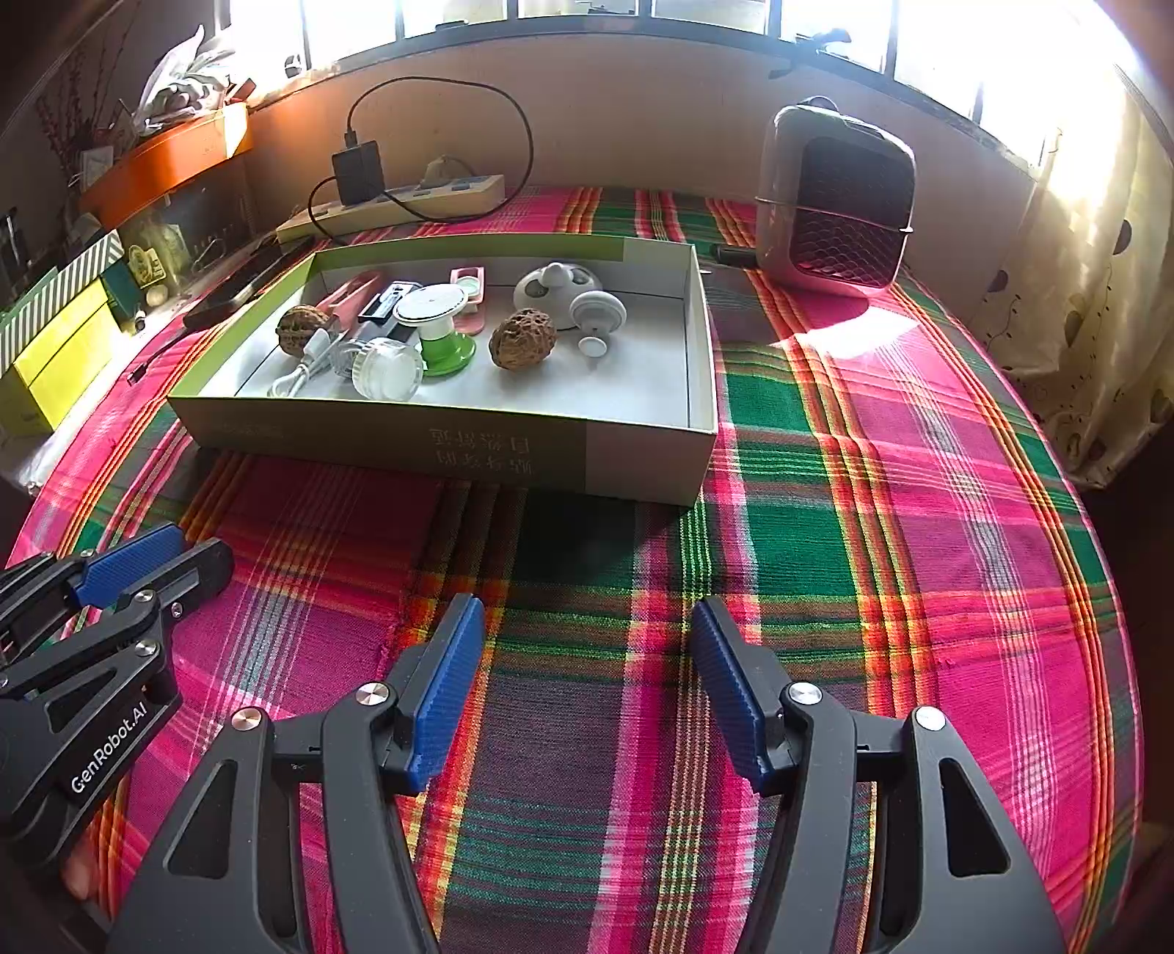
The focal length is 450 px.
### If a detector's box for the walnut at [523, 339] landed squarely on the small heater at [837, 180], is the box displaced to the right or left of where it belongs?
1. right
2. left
1

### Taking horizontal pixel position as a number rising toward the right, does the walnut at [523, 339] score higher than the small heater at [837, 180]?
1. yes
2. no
2

